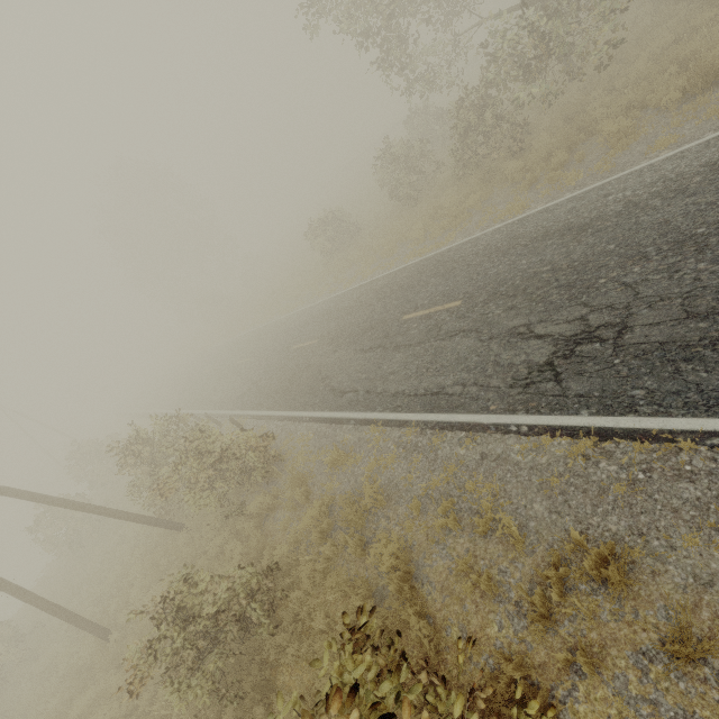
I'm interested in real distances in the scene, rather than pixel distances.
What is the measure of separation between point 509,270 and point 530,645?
311 inches

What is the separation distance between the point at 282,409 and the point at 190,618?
7540mm

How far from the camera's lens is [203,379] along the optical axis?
1049 inches

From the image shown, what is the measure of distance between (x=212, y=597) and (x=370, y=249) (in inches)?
695

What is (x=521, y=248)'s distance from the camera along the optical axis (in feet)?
31.8

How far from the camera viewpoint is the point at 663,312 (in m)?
5.81

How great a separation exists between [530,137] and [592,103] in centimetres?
210

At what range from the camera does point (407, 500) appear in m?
7.18

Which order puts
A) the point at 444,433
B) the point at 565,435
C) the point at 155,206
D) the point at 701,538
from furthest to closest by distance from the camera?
the point at 155,206 > the point at 444,433 > the point at 565,435 > the point at 701,538

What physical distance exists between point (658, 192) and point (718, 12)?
28.0 ft

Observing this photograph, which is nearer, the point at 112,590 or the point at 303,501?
the point at 303,501

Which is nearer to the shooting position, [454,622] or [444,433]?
[454,622]

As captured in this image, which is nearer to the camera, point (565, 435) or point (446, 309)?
point (565, 435)

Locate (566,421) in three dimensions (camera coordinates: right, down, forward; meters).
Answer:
(3.36, 1.01, 5.84)

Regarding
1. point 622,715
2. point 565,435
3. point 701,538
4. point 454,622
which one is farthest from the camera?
point 565,435

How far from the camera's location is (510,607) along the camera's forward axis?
4.86 m

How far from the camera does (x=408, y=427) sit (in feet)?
27.8

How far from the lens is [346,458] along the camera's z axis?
9242 millimetres

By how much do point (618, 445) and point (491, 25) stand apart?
16976 millimetres

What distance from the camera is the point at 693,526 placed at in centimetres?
406

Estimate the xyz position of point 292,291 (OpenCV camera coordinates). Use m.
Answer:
(-4.57, -4.64, 24.56)

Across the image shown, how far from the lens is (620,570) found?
13.5 ft

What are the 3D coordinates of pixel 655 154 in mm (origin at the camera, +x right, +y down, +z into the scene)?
(7327, -5075, 8898)
